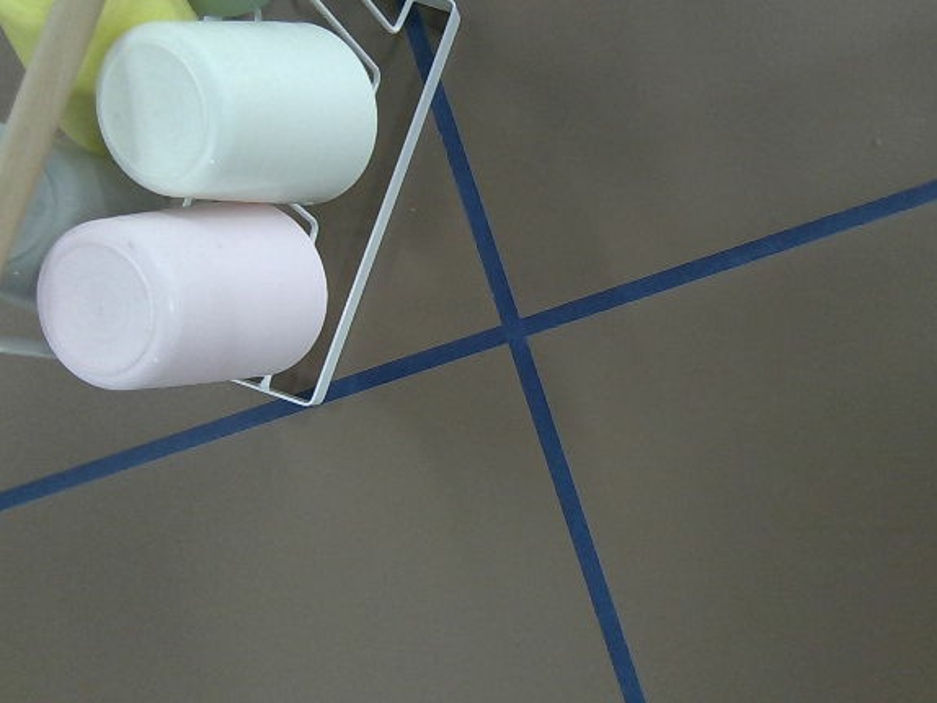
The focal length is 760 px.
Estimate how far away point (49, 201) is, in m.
0.263
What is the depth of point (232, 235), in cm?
28.1
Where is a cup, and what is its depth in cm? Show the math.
Position in the image: (198, 294)
Edge pixels: (171, 209), (193, 382)
Size in pixels = sqrt((193 - 171)^2 + (382 - 209)^2) = 174 px
True size ≈ 6.2 cm
Depth = focal length * true size / size in pixels = 760 * 6.2 / 174 = 27.1 cm
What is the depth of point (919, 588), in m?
0.371
